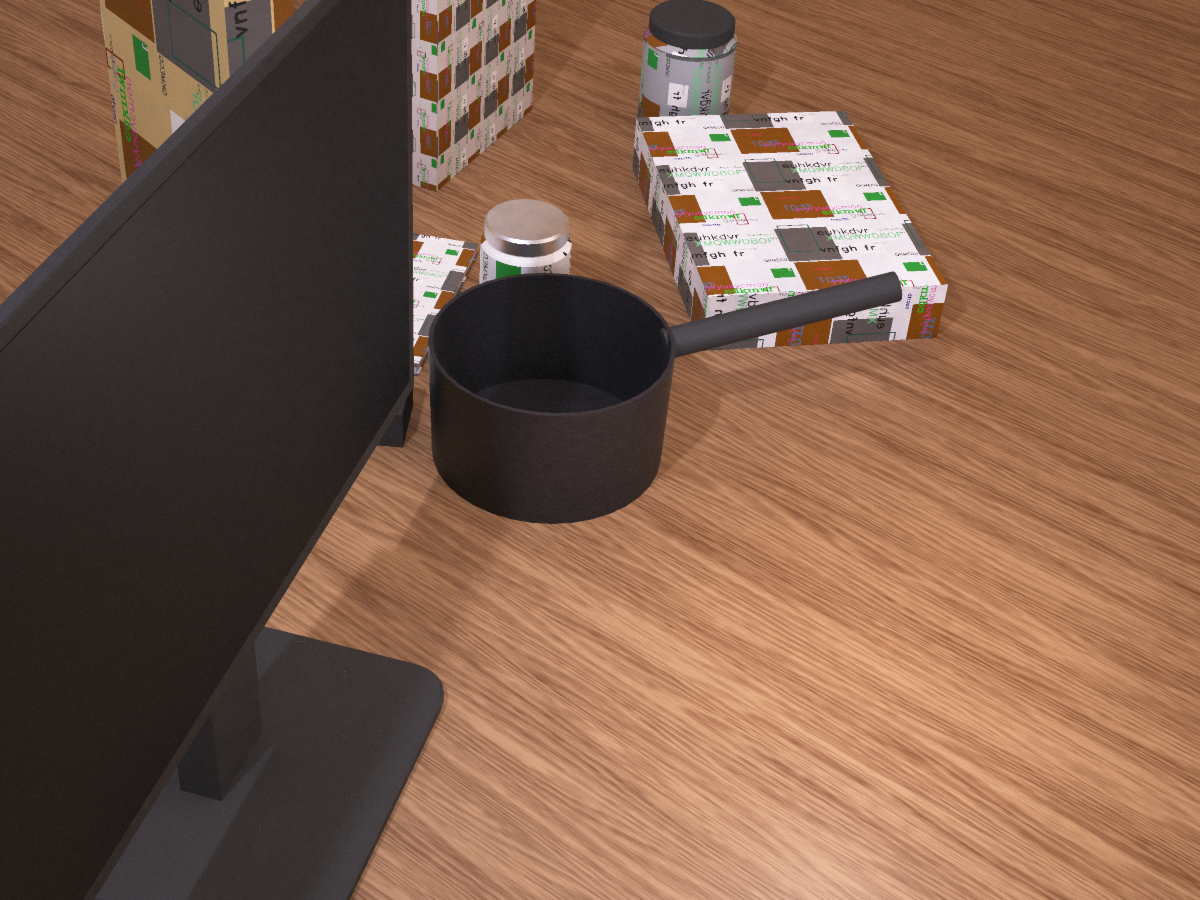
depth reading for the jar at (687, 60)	158cm
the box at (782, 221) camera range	144cm
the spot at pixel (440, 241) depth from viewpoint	146cm
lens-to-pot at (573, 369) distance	132cm
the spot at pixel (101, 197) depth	150cm
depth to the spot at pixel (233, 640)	92cm
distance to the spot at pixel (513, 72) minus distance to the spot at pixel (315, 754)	59cm
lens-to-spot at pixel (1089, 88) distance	178cm
